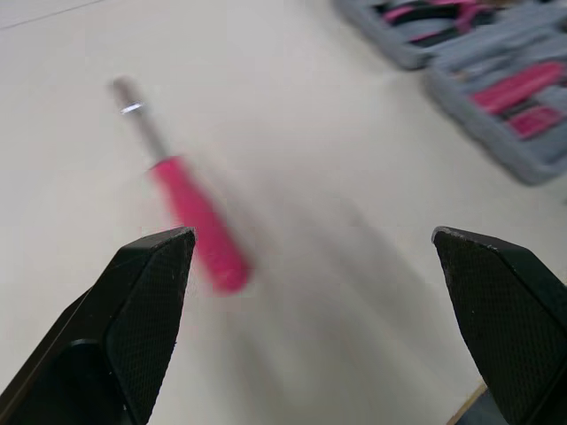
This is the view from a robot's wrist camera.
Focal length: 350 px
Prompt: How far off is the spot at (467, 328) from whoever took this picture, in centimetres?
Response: 8.4

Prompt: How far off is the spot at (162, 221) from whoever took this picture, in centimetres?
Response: 19.6

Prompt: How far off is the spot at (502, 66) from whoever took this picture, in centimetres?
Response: 27.9

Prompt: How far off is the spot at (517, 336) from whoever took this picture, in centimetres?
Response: 6.6

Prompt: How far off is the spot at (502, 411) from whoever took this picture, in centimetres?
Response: 7.0

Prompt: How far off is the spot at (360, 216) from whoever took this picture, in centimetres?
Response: 21.0

